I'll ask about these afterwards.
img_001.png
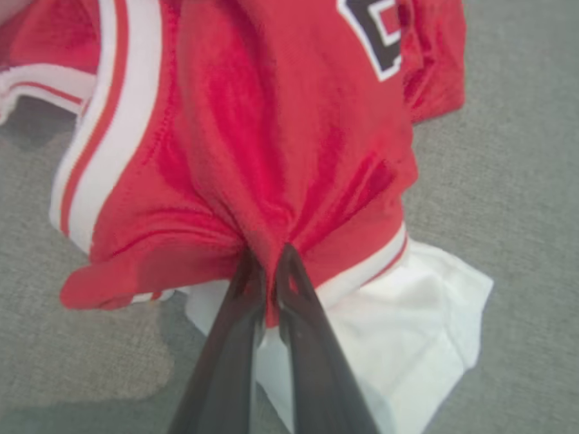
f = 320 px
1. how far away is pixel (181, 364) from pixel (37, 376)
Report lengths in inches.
2.1
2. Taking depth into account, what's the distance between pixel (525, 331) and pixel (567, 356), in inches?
1.0
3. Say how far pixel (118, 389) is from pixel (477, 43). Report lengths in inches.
9.4
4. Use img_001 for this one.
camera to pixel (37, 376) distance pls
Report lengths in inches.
4.2
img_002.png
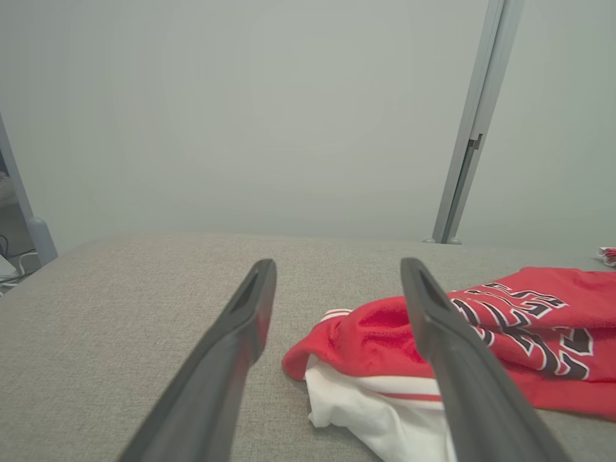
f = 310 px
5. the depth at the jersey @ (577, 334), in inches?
9.3
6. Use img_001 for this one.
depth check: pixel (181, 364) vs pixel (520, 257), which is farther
pixel (520, 257)
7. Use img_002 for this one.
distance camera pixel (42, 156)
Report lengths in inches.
29.0
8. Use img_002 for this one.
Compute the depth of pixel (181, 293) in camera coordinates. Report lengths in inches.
13.1
